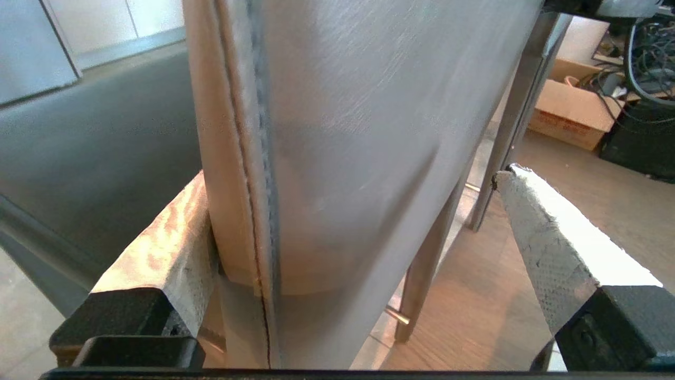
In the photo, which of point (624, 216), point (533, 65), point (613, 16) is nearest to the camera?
point (613, 16)

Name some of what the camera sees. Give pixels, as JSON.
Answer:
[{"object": "backrest", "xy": [316, 158]}]

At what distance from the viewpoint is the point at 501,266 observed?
0.979 m

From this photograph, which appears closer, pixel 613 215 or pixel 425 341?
pixel 425 341

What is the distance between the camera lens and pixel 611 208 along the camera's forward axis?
1168 mm

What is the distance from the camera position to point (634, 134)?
122.3cm

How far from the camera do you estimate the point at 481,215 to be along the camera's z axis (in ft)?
3.372

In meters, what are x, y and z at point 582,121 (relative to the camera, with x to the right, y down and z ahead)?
(0.909, -0.276, 1.279)

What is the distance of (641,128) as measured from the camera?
3.937 ft

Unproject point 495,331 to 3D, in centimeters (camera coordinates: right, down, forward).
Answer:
(37.7, 32.7, 82.7)

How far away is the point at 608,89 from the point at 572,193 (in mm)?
459

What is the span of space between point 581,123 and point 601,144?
15.6cm

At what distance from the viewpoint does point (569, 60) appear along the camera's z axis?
4.877ft

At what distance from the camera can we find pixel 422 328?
819 millimetres

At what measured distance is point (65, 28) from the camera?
56.95 inches

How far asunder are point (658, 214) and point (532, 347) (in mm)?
767

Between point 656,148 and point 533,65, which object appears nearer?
point 533,65
